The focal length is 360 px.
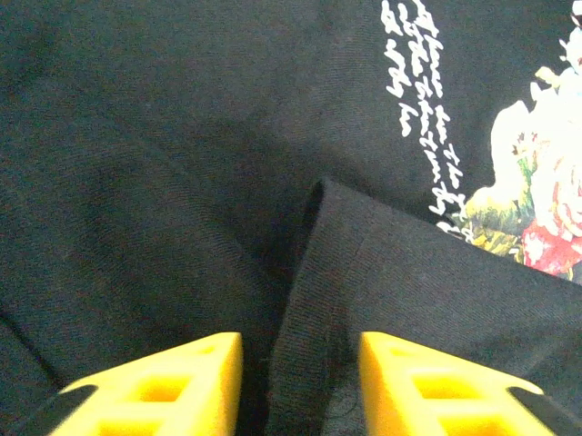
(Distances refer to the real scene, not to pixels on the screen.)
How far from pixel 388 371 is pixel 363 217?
45 millimetres

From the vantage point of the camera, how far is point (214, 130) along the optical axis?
0.358 ft

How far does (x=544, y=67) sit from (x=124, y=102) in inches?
7.10

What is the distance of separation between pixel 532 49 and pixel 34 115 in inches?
7.73

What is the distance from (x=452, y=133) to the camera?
0.476 ft

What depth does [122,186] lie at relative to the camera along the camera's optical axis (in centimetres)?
9.8

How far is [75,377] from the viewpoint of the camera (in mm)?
93

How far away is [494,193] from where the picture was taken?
15.4 centimetres

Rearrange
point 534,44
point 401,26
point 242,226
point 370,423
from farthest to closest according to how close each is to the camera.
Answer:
point 534,44
point 401,26
point 242,226
point 370,423

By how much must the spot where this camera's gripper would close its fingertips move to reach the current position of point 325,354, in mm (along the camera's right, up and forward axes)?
(7, -1, 2)

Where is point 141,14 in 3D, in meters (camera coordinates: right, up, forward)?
(-0.044, 0.058, 0.100)

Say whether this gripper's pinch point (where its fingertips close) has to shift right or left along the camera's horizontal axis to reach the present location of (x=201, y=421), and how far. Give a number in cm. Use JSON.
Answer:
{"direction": "left", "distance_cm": 1.8}

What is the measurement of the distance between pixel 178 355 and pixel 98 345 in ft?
0.111

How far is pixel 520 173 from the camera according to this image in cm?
16.0

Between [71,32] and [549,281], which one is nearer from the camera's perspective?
[71,32]

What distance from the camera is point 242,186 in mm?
113

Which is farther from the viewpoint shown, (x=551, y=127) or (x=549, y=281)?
(x=551, y=127)

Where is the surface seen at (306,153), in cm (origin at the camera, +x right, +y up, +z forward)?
(0.4, 2.2, 12.1)

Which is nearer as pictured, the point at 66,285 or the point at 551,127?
the point at 66,285

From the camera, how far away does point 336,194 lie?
0.100 metres

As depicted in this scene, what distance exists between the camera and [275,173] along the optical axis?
11.7cm

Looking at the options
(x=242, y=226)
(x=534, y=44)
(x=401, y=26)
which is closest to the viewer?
(x=242, y=226)

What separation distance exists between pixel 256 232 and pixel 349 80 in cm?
6.3

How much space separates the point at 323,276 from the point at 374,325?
0.022m

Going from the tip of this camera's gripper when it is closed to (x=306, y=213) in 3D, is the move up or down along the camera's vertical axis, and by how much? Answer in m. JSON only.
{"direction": "up", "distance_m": 0.037}

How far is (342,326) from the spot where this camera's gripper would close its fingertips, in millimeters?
14

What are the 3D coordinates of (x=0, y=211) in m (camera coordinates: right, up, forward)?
(-0.073, 0.002, 0.087)
